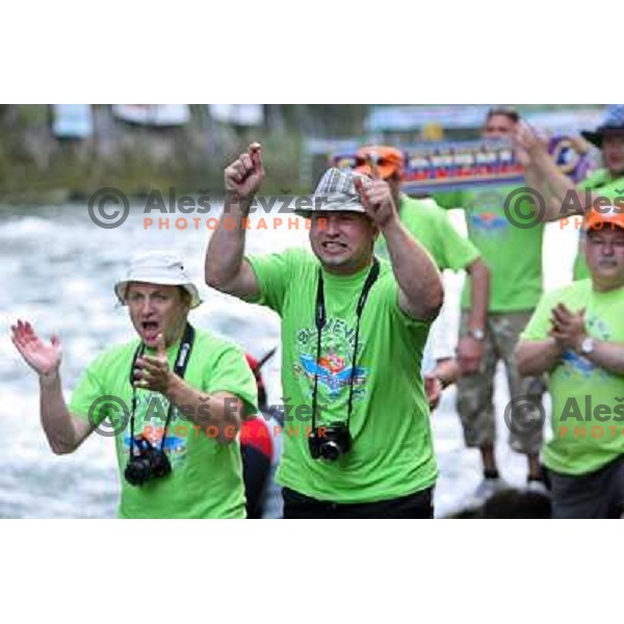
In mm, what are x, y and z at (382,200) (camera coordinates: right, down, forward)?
(179, -285, 7457)

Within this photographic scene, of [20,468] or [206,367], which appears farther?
[20,468]

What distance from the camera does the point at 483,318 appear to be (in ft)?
40.8

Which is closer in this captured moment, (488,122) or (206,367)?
(206,367)

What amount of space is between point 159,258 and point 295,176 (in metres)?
7.67

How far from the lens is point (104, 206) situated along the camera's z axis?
15.7 m

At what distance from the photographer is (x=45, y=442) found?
1315 centimetres

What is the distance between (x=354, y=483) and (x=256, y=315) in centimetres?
609

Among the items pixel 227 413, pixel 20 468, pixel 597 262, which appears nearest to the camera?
pixel 227 413

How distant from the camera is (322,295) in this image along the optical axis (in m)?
8.37

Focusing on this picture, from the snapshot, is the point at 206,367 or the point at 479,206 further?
the point at 479,206

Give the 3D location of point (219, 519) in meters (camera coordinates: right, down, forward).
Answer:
(-0.26, 0.59, 8.30)

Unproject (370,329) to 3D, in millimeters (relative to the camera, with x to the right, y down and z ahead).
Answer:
(166, 48, 8227)

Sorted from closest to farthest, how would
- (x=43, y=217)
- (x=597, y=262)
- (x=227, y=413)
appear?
(x=227, y=413)
(x=597, y=262)
(x=43, y=217)

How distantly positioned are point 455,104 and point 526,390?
5.99 feet

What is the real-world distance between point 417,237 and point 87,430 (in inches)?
103

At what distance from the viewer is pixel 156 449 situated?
8.20m

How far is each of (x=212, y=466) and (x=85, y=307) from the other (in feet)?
23.3

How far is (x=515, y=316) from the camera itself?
42.4 feet

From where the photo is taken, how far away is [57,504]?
11.9 metres

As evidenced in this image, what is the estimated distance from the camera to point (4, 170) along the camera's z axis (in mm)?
15953

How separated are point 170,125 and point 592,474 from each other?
8.23m

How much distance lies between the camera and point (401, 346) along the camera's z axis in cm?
829
